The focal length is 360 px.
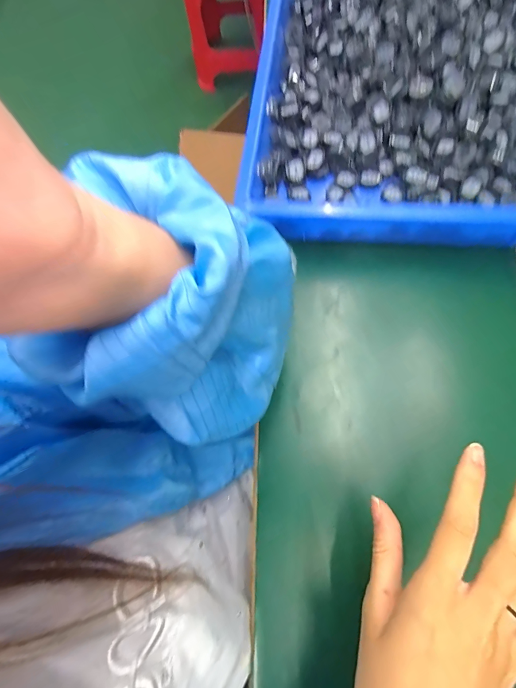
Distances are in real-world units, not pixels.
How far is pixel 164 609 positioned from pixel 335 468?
7.56 inches

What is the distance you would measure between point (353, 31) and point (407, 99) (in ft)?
0.487

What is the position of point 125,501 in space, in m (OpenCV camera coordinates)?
(-0.072, 0.086, 0.218)

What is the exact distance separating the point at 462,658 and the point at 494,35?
0.579m

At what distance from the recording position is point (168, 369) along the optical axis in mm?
134

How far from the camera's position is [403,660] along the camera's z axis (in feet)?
0.579

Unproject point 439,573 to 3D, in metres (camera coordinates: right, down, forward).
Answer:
(0.091, 0.111, 0.178)

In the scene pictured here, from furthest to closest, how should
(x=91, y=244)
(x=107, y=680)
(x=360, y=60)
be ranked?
1. (x=360, y=60)
2. (x=107, y=680)
3. (x=91, y=244)

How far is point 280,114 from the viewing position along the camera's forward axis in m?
0.429

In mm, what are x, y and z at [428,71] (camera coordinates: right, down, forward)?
(207, -331, 379)

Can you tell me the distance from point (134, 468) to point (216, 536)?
0.570ft

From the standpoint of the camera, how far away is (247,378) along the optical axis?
0.223 meters

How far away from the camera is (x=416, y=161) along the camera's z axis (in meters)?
0.391

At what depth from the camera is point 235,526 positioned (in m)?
0.402

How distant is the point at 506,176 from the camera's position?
37.8 centimetres

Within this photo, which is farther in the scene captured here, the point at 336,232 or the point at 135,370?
the point at 336,232

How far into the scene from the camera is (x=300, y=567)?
1.114 feet

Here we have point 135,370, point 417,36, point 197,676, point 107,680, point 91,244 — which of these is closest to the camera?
point 91,244

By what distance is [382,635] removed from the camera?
0.190m

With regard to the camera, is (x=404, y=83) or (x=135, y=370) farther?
(x=404, y=83)

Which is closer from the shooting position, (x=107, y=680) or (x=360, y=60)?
(x=107, y=680)

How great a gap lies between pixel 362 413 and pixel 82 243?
1.075 feet

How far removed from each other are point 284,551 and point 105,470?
21.3 cm
